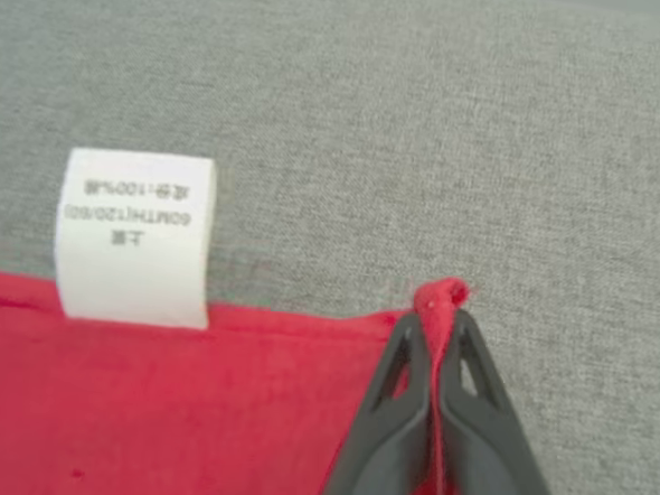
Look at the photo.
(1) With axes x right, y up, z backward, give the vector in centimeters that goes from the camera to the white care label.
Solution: (-5.0, 1.5, -10.0)
